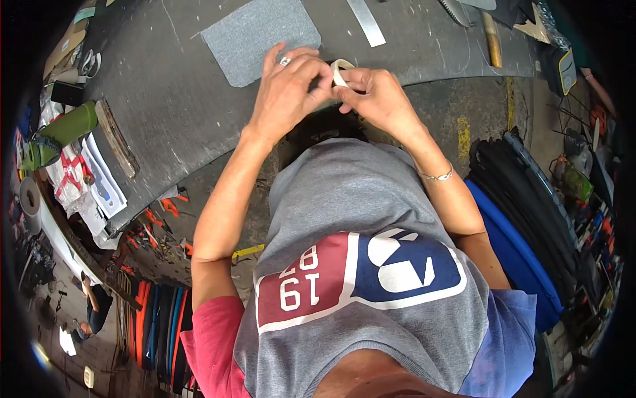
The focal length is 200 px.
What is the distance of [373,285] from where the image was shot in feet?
0.637

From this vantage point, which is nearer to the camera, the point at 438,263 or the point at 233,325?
the point at 438,263

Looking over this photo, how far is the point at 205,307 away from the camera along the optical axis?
0.700 feet

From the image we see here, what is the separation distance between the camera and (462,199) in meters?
0.264

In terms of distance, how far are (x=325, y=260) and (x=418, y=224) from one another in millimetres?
132

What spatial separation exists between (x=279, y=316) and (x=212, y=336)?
10.7cm

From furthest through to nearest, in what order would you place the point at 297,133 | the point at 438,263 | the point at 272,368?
the point at 297,133 → the point at 438,263 → the point at 272,368

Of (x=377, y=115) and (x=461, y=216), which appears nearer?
(x=377, y=115)

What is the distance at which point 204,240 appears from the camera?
0.906 feet

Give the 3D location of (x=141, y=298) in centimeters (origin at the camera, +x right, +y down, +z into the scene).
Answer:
(-294.6, 147.7, 207.5)

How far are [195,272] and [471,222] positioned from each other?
458mm

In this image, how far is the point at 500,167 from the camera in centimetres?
119.4

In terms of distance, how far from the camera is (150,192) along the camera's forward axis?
1.365 feet

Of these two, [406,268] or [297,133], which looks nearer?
[406,268]

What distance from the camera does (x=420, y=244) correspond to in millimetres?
196

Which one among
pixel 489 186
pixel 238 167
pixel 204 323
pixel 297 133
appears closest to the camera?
pixel 204 323

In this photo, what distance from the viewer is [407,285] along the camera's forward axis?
0.572 feet

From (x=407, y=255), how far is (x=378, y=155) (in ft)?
0.543

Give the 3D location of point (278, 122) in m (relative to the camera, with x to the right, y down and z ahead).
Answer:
(-0.056, -0.112, 0.248)

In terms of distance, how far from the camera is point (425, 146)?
234mm

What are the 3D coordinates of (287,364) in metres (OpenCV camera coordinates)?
(-0.033, 0.147, 0.149)

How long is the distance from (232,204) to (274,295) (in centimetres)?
15.2

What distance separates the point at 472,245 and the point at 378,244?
190 millimetres
